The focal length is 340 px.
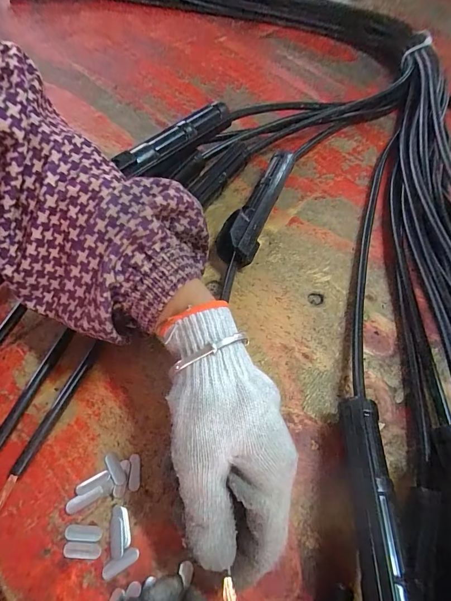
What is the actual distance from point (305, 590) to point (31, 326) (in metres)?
0.273

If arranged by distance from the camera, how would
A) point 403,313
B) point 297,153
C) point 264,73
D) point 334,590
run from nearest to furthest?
point 334,590 → point 403,313 → point 297,153 → point 264,73

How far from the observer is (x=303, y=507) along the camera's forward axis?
0.232 metres

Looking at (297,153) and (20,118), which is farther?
(297,153)

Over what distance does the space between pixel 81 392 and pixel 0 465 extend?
0.067 m

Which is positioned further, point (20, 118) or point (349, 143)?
point (349, 143)

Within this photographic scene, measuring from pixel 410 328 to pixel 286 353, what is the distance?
120 mm

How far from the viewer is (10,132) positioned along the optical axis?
0.191 m

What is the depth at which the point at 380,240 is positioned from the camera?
1.185 ft

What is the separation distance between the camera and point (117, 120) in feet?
1.428

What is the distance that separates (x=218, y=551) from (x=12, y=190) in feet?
0.766

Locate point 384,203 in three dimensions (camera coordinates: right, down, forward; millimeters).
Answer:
(182, -112, 391)

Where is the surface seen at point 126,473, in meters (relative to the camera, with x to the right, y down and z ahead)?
(-0.068, 0.119, 0.234)

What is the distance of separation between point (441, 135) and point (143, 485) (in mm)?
518

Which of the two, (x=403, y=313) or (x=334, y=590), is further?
(x=403, y=313)

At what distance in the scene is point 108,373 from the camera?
0.889 feet

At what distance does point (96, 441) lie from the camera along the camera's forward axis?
0.243m

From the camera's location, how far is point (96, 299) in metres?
0.194

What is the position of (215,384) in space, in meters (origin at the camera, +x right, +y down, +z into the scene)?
(-0.005, 0.046, 0.185)

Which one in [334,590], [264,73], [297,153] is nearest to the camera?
[334,590]

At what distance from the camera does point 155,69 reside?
502 millimetres

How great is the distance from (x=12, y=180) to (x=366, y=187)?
0.358 m

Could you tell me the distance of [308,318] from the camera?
310 millimetres
